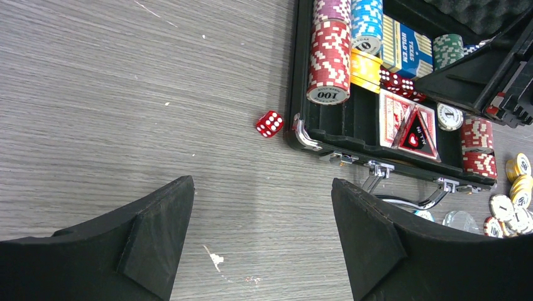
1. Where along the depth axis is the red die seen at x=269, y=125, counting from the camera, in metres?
The distance between the lens and the red die seen at x=269, y=125 is 0.232 metres.
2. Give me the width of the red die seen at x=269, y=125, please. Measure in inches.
Side to side, the width of the red die seen at x=269, y=125 is about 0.9 inches.
